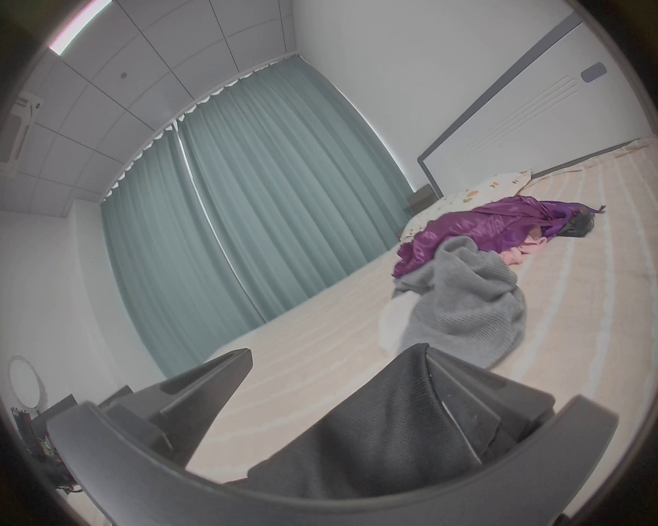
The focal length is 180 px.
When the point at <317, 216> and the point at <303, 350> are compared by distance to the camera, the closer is the point at <303, 350>.
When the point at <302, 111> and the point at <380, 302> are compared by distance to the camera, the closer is the point at <380, 302>.
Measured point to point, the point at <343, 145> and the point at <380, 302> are five feet apart.
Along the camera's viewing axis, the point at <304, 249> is five feet out.
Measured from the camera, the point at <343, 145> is five feet away.
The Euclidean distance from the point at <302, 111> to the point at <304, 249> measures four feet.
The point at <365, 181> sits five feet from the camera.
